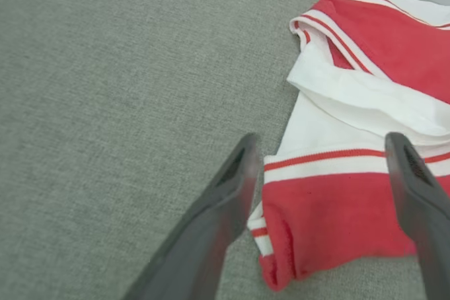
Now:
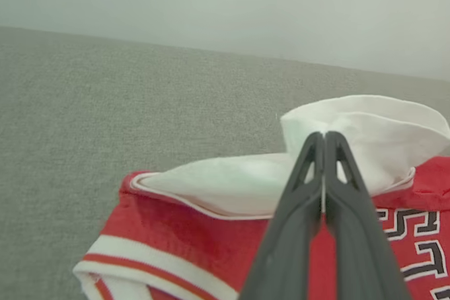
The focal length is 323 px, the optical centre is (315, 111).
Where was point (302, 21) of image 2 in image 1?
out of view
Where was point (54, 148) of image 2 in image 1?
out of view
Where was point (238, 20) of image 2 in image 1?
out of view
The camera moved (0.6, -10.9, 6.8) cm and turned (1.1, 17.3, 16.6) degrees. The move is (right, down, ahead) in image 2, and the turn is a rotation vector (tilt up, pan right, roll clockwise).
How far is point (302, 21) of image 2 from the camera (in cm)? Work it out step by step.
Same point in image 1: out of view, so can't triangulate
Estimated depth ≈ 52.6 cm
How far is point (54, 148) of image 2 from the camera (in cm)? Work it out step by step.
Same point in image 1: out of view, so can't triangulate
Estimated depth ≈ 18.4 cm
